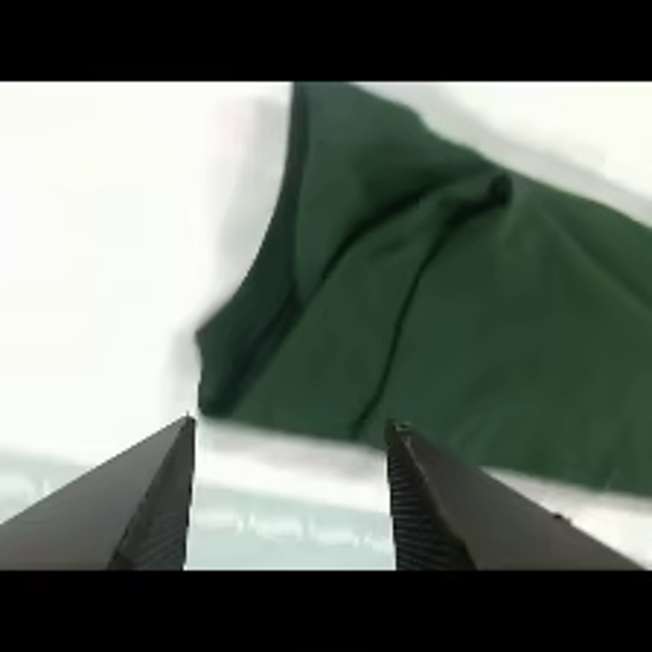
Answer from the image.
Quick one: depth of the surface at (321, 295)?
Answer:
13.1 inches
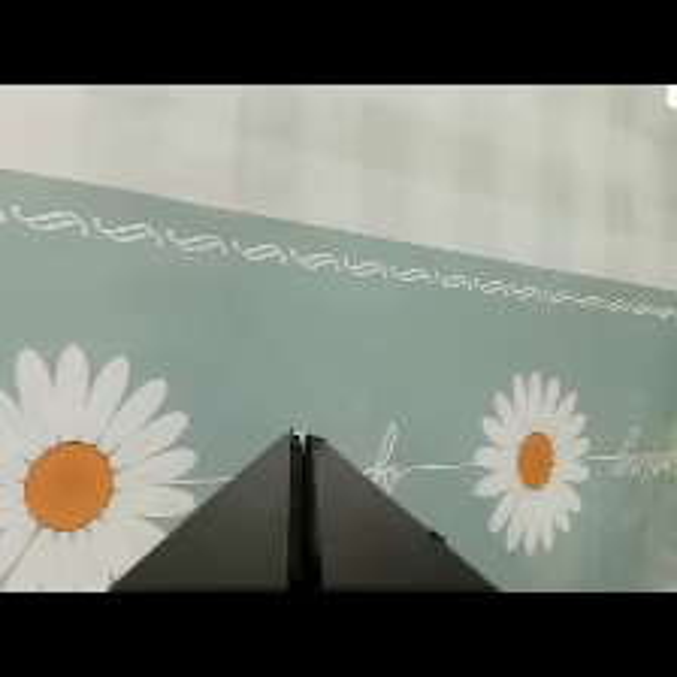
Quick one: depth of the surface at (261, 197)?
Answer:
14.4 inches
